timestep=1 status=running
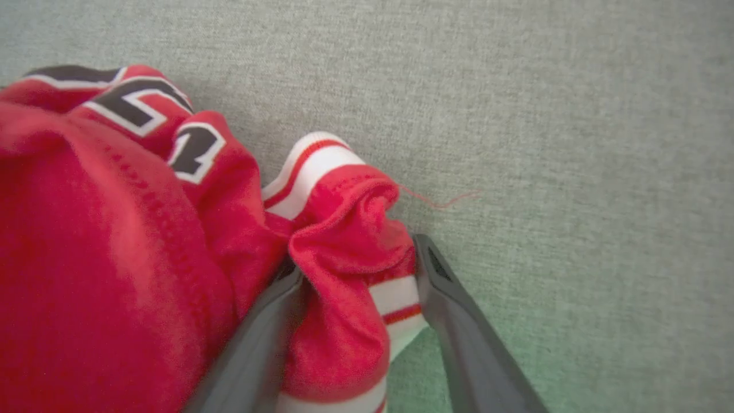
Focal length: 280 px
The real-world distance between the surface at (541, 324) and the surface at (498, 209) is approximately 1.6 inches.
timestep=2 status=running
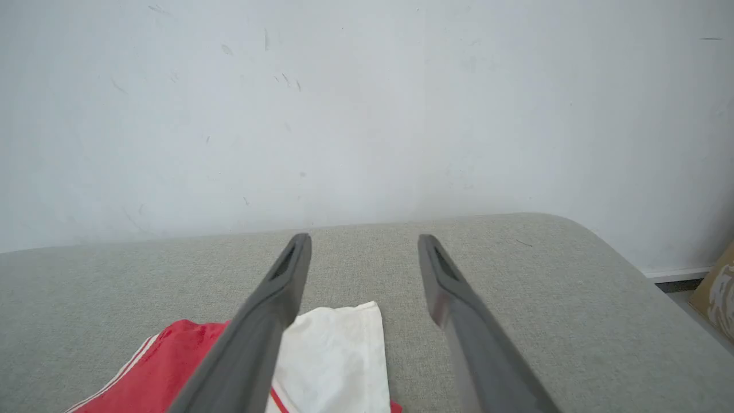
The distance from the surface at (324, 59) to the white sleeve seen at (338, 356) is 16.2 inches.
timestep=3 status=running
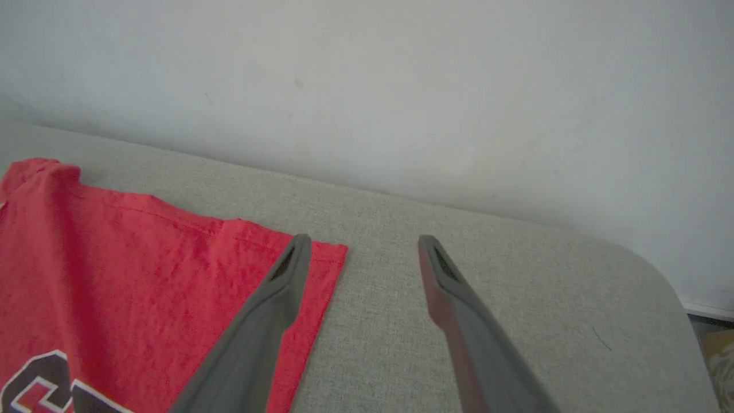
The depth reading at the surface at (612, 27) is 7.7 inches.
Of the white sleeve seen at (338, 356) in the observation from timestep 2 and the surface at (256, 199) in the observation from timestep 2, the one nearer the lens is the white sleeve seen at (338, 356) in the observation from timestep 2.
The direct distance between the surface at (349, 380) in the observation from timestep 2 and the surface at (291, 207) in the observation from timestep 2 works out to 15.6 inches.
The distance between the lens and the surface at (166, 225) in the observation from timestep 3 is 9.9 inches.
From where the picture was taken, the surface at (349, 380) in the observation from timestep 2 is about 9.0 inches away.
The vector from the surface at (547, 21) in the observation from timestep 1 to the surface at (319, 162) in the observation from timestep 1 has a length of 3.9 inches.
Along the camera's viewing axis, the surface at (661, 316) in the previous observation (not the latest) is 10.1 inches out.
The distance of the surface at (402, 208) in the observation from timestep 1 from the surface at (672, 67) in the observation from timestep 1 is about 4.2 inches.
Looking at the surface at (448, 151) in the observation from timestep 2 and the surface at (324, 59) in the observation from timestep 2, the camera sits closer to the surface at (324, 59) in the observation from timestep 2.
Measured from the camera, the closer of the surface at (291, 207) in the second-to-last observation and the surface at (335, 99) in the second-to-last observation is the surface at (335, 99) in the second-to-last observation.
